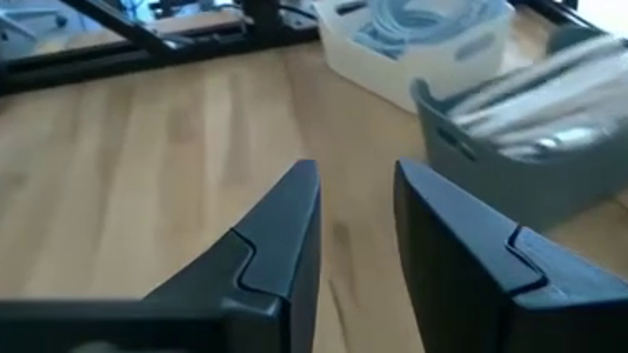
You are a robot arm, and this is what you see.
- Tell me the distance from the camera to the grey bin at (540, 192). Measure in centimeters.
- About 36.0 cm.
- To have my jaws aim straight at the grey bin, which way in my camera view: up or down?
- Down.
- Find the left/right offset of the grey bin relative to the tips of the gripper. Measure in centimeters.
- Right by 13.7 cm.
